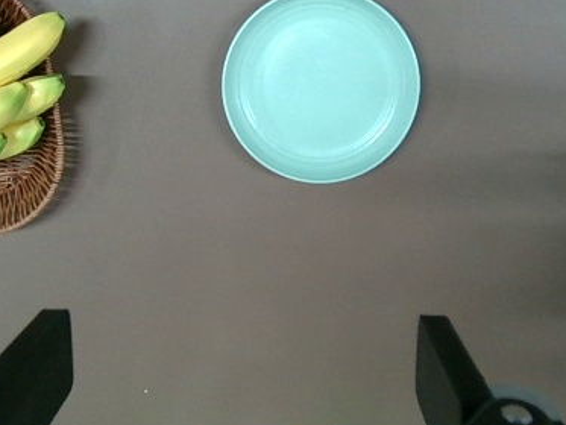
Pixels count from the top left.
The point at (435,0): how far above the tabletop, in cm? It's 0.0 centimetres up.
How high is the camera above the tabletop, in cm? The camera is at 61.4 centimetres.
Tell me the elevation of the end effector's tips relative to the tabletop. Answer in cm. The tips are 46.5 centimetres up.
